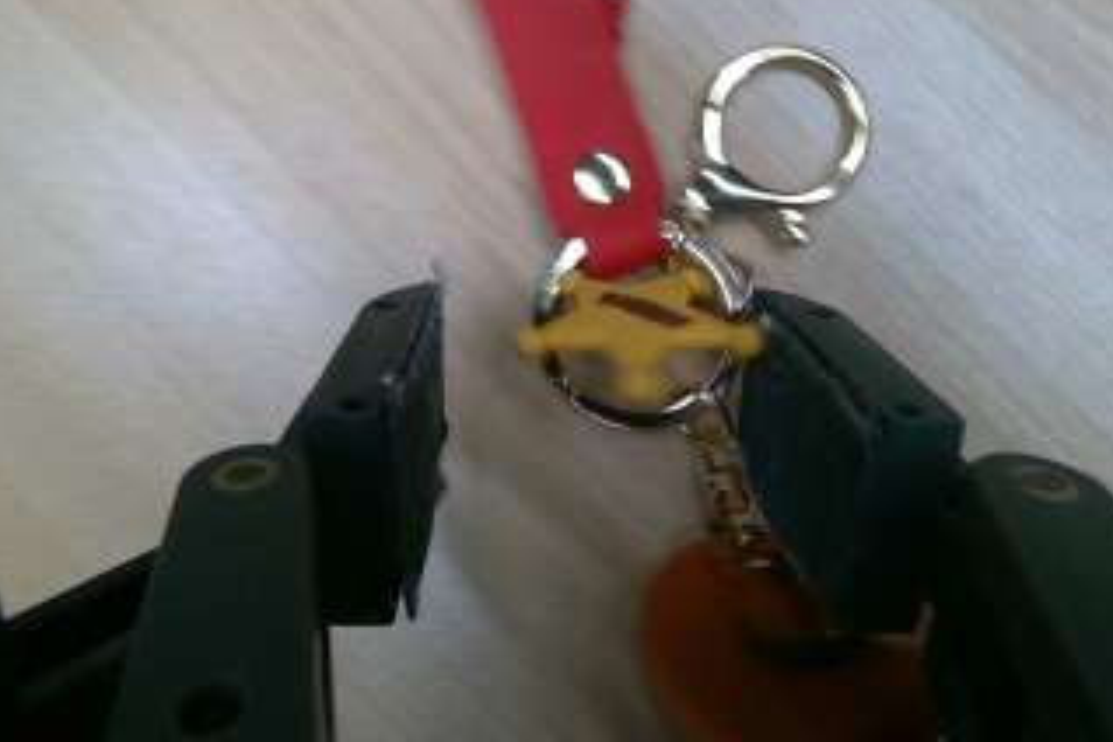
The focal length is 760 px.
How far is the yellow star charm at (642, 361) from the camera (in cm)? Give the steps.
Actual size: about 1.5 cm
Opposite edges: (642, 285), (642, 404)
Apparent size = 404 - 285 = 119 px
Distance = focal length * actual size / apparent size = 760 * 1.5 / 119 = 9.6 cm
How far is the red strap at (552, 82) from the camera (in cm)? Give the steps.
Actual size: about 1.6 cm
Opposite edges: (515, 95), (618, 61)
Apparent size = sqrt((618 - 515)^2 + (95 - 61)^2) = 108 px
Distance = focal length * actual size / apparent size = 760 * 1.6 / 108 = 11.3 cm
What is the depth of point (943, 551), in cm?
6.7
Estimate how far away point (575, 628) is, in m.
0.116
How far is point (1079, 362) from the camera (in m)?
0.107
